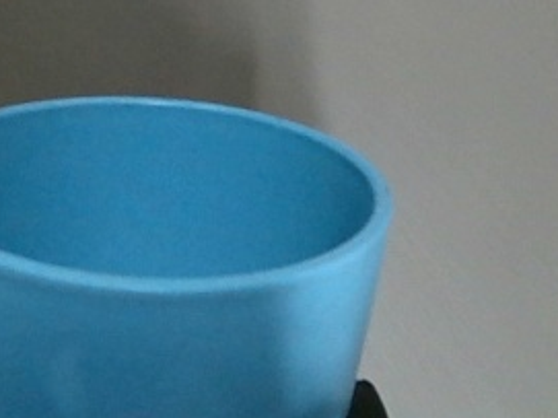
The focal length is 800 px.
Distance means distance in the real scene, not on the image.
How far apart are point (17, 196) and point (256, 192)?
0.05 metres

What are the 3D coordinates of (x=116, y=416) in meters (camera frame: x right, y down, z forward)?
(-0.021, 0.027, 0.105)

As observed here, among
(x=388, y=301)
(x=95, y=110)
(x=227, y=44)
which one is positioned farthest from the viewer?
(x=388, y=301)

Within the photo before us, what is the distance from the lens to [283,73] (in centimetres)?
19.7

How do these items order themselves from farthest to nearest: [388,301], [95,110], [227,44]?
1. [388,301]
2. [227,44]
3. [95,110]

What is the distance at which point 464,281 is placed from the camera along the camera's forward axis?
219 millimetres

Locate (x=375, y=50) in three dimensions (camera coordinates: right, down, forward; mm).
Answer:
(24, -40, 200)

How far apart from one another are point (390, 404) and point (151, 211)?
3.81 inches

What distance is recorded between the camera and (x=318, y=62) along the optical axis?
0.20 m

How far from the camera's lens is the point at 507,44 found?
8.02 inches

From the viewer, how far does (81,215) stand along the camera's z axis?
157 mm

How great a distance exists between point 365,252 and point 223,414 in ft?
0.10

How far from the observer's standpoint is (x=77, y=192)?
15.5cm

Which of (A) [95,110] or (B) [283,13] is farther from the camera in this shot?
(B) [283,13]

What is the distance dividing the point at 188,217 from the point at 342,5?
70 mm

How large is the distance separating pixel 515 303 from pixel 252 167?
9.9 centimetres

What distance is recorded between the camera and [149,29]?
189 mm

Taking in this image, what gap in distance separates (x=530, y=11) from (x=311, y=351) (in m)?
0.12

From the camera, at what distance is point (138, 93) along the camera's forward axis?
0.19 m

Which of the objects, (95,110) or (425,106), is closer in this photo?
(95,110)

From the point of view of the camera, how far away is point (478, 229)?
216 millimetres

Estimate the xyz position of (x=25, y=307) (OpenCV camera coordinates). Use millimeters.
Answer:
(-32, 12, 99)
